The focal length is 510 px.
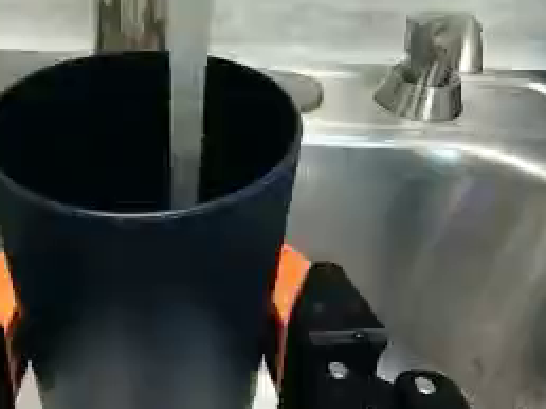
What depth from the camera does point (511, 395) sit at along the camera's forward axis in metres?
0.377

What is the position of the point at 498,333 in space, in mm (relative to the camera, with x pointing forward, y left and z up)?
(375, -136, -80)

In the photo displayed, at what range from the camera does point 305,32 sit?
410 mm

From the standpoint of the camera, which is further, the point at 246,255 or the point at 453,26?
the point at 453,26

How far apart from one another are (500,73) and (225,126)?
34.9cm

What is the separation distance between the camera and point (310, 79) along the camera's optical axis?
37.2cm

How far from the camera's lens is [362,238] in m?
0.367

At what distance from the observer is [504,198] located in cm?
34.2

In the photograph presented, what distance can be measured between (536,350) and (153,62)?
1.043 feet

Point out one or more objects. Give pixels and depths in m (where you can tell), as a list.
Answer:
- soap dispenser [432,66]: 0.351 m
- dark blue cup [142,323]

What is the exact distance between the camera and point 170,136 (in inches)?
4.87

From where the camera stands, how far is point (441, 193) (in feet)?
1.143

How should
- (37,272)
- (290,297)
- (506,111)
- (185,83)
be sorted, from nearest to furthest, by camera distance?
(37,272) → (185,83) → (290,297) → (506,111)

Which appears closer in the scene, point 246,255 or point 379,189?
point 246,255

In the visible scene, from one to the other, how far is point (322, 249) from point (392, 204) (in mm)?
54

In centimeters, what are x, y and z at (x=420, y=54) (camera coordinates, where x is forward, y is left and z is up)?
(35.1, -9.1, 9.7)

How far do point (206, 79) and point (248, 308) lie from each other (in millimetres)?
57

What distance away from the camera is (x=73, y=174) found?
0.130 metres
